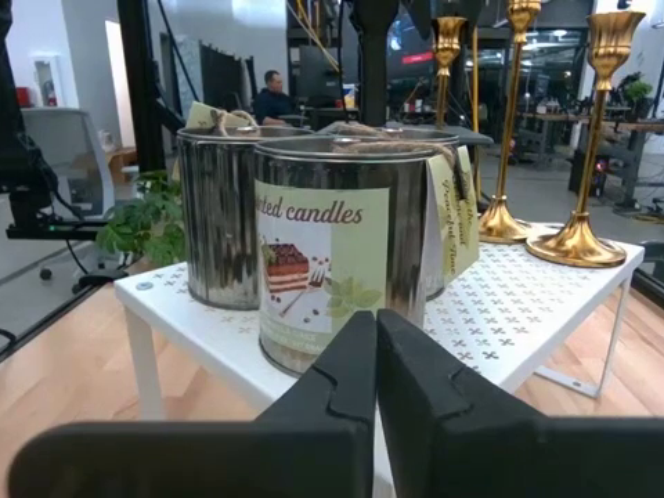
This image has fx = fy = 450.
1. depth of pixel (174,403)
~37.8 centimetres
2. If I'm looking through this camera, how far away is pixel (40,68)?
~426.3 centimetres
3. Measure how far pixel (379,68) and pixel (40,68) are from each other.
~487.4 centimetres
4. What depth does the camera see pixel (379,68) at?
~59.4 centimetres
5. Work out how far pixel (25,26) is from the camera's viewpoint.
~408.8 centimetres
6. Depth reading at pixel (144,165)?
~74.4 centimetres
7. Of pixel (180,310) and pixel (417,408), which has the smaller depth?
pixel (417,408)
